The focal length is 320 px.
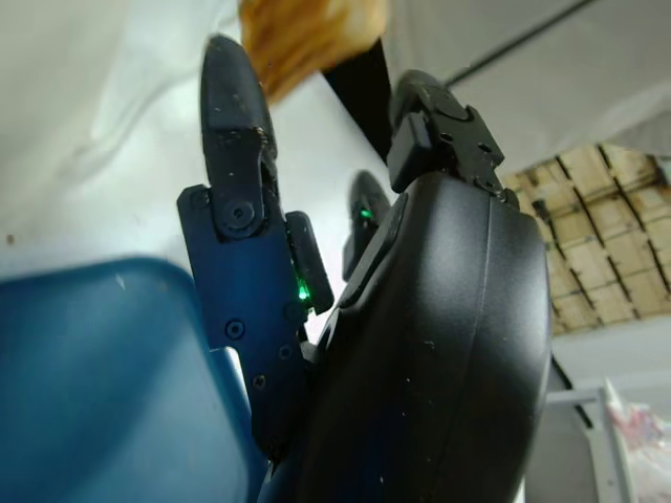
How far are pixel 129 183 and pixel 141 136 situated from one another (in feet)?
0.137

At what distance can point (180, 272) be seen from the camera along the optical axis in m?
0.193

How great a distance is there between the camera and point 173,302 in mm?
189

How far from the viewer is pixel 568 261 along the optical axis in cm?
273.6

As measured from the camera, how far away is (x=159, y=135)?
0.235m

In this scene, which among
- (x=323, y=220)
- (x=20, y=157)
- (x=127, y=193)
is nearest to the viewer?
(x=20, y=157)

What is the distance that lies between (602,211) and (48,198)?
10.854 ft

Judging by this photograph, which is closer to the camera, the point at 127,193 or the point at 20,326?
the point at 20,326

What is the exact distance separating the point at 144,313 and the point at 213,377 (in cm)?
5.5

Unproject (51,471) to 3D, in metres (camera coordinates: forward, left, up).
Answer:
(0.125, 0.113, -0.092)

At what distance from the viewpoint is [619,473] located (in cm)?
96.4

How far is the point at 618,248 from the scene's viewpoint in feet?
8.282

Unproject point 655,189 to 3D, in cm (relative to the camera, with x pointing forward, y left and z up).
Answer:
(225.9, -242.1, 43.1)

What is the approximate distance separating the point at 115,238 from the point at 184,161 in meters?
0.083

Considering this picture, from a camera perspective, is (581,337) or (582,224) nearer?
(582,224)

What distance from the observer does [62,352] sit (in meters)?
0.145

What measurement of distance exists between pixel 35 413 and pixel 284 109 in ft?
1.093

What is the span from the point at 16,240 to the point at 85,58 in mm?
145

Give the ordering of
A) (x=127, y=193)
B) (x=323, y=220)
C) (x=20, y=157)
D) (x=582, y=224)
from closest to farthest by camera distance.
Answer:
(x=20, y=157) < (x=127, y=193) < (x=323, y=220) < (x=582, y=224)

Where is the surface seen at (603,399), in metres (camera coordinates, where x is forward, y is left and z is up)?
(1.184, -1.059, -0.583)

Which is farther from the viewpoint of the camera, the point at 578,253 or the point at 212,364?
the point at 578,253

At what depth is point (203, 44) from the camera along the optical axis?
0.310 metres

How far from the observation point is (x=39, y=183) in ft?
0.552
